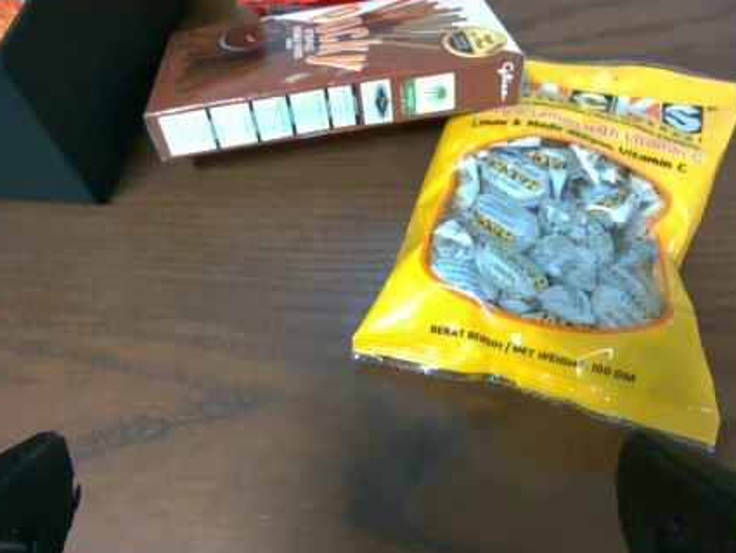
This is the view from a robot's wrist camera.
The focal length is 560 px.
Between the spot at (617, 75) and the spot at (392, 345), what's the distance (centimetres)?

16.1cm

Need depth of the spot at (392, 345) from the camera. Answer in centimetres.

18.9cm

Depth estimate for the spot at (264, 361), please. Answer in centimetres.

20.0cm

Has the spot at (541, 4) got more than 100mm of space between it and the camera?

yes

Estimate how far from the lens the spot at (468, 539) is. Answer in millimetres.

171mm

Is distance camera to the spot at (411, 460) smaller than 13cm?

no

